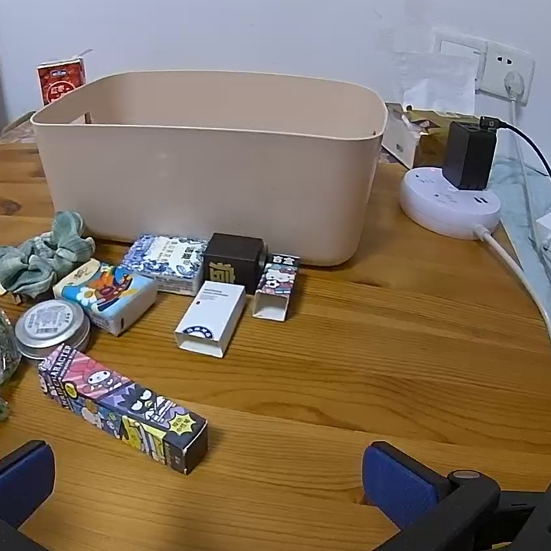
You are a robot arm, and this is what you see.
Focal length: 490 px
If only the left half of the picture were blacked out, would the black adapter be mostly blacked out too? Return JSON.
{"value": "no"}
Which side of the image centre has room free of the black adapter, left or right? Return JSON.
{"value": "left"}
